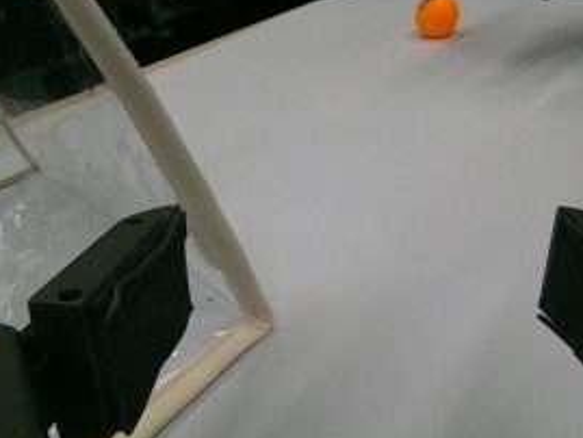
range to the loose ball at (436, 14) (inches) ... 16.7
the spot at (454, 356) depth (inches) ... 6.4
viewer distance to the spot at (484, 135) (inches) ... 11.2
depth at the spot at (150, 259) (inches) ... 3.4
